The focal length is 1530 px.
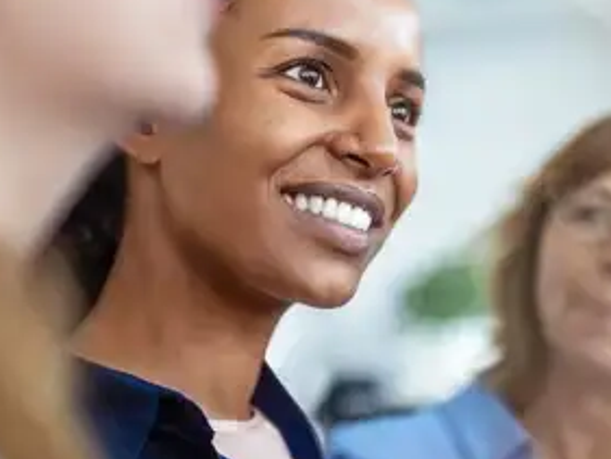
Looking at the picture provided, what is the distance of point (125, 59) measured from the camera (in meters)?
0.95

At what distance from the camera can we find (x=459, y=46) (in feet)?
3.47

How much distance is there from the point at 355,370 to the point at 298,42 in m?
0.22

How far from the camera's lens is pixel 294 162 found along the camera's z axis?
0.99m

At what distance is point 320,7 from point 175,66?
11 cm

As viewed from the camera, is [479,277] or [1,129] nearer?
[1,129]

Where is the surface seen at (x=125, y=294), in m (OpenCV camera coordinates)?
(-0.11, 0.04, 0.96)

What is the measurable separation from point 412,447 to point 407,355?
2.5 inches

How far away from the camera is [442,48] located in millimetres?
1049

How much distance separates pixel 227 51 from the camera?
0.99 metres

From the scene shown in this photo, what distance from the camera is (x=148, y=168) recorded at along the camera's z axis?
97 centimetres

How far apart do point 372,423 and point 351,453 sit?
26 millimetres

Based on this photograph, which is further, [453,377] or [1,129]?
[453,377]

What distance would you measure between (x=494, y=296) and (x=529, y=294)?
0.03 meters

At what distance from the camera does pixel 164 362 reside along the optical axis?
3.15 feet

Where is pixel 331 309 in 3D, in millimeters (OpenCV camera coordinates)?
(17, 53, 1017)

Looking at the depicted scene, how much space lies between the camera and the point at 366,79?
1018 millimetres

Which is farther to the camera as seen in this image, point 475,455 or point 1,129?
point 475,455

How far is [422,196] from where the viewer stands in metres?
1.05

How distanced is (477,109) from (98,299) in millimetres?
306

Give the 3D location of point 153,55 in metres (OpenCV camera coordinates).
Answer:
(-0.10, -0.11, 0.96)
